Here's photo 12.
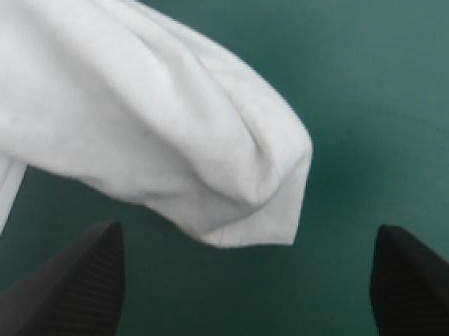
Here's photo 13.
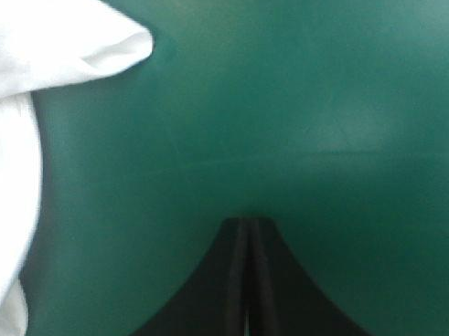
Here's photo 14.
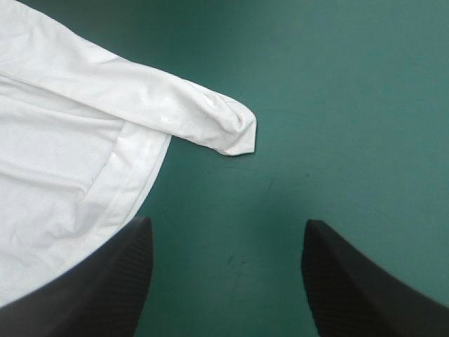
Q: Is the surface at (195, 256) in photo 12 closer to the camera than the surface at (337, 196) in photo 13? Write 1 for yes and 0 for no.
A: 0
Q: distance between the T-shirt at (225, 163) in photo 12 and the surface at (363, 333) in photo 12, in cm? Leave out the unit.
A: 8.2
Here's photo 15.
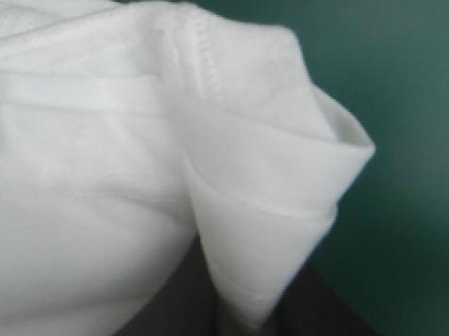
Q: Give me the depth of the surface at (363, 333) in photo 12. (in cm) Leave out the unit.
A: 17.5
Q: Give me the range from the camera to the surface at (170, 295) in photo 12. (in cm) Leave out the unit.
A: 17.7
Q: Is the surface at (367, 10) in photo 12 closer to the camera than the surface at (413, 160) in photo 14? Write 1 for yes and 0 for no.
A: 1
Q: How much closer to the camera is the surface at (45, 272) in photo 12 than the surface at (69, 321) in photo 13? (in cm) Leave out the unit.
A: 6.3
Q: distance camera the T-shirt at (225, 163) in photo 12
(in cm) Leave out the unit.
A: 14.2
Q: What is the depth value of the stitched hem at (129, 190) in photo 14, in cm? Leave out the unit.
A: 36.9
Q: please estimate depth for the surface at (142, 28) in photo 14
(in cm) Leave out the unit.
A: 39.4
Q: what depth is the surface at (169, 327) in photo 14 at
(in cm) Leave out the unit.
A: 34.3
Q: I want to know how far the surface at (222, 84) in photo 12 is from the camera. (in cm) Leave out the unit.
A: 14.7
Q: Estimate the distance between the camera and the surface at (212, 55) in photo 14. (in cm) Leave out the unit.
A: 37.6
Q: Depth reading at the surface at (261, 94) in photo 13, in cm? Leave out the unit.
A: 11.5
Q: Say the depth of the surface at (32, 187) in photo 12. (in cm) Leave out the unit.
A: 17.2
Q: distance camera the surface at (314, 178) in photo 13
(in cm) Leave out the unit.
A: 11.3
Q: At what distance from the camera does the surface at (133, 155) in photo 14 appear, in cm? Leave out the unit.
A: 37.2
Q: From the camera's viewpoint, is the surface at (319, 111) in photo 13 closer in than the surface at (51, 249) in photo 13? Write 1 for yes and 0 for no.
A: 1
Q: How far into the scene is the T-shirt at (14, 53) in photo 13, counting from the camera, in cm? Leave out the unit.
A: 13.1
